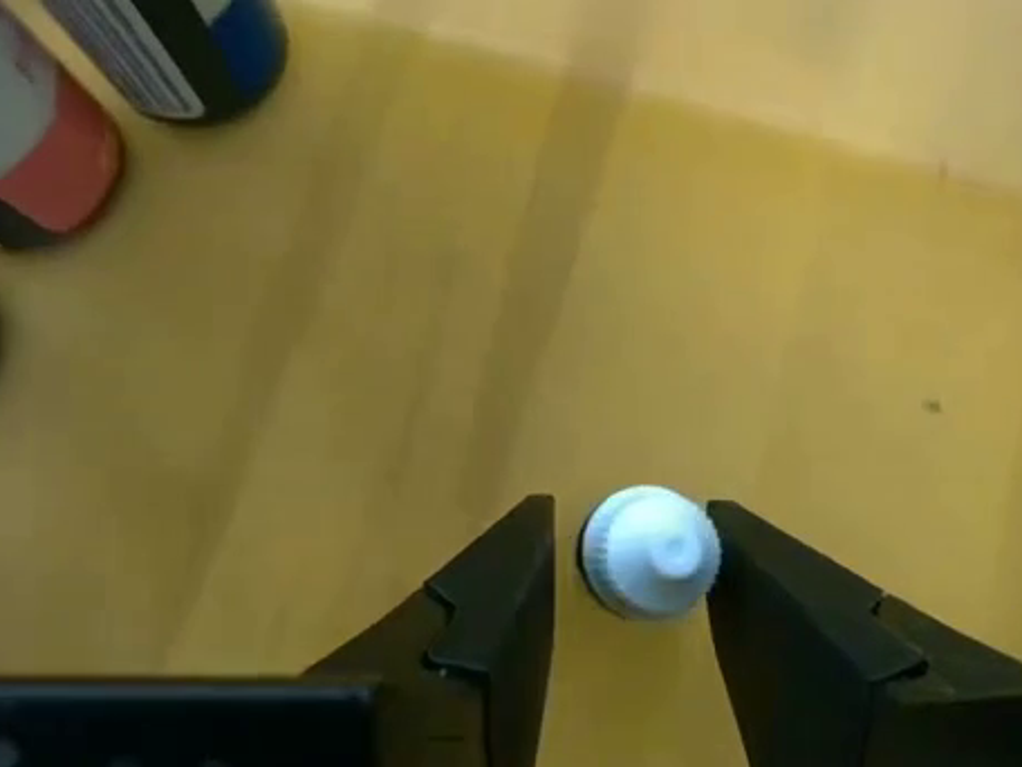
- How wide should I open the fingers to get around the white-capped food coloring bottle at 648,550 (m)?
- Approximately 0.018 meters
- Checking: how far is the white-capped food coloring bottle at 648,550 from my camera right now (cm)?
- Approximately 8.7 centimeters
